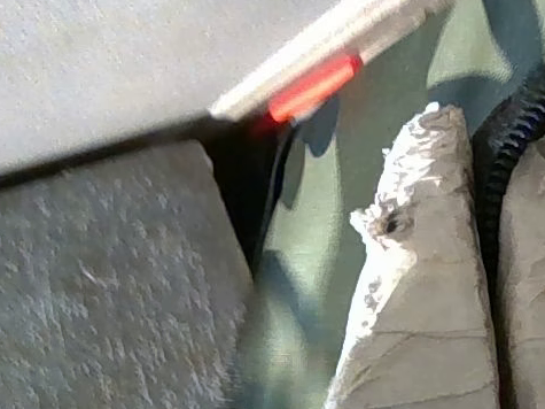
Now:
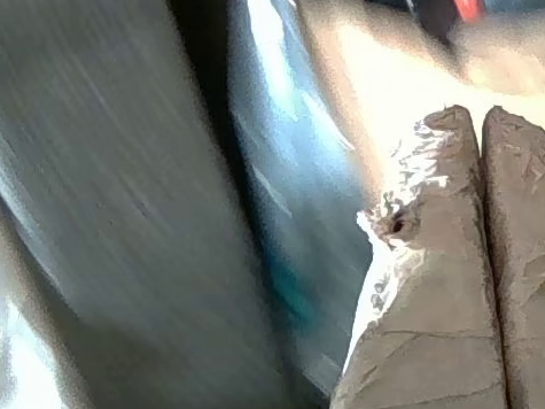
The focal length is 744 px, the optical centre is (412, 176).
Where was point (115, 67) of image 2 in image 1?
out of view
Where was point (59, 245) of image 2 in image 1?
out of view
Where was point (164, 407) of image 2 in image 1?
out of view
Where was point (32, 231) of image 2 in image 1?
out of view
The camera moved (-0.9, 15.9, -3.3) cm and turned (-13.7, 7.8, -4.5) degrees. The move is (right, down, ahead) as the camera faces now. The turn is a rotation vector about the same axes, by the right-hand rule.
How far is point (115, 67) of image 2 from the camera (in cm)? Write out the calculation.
Same point in image 1: out of view, so can't triangulate
Depth: about 68.9 cm
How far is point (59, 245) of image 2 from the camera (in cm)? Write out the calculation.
Same point in image 1: out of view, so can't triangulate
Depth: about 67.0 cm
